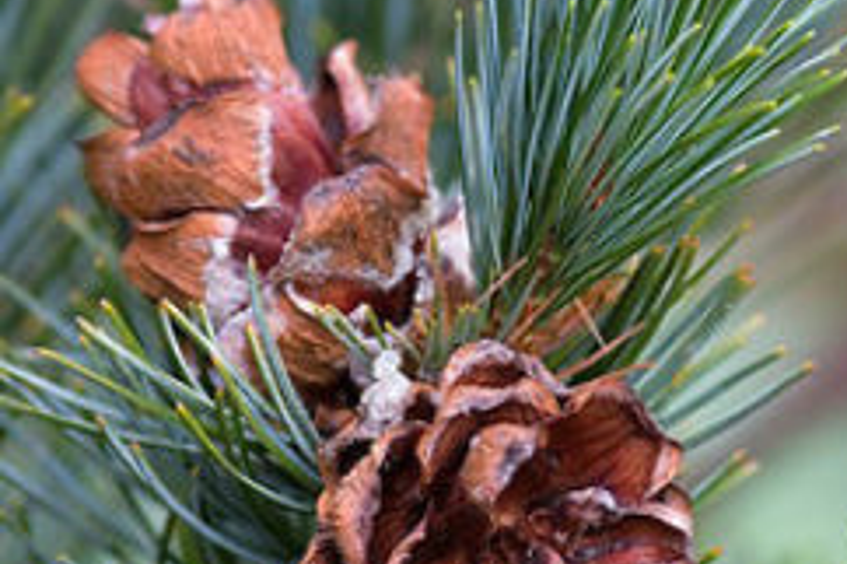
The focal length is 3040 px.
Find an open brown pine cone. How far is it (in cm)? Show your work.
Pixel: (267, 180)
Edges: (96, 40), (421, 306)
Span in pixels = sqrt((421 - 96)^2 + (306 - 40)^2) = 420 px
Actual span ≈ 5.3 cm
Distance from the camera = focal length * actual span / span in pixels = 3040 * 5.3 / 420 = 38.4 cm
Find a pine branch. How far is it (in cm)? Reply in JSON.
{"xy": [624, 68], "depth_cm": 36.5}
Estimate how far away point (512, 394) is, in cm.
35.9
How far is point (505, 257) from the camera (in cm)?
37.8
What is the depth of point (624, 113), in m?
0.365
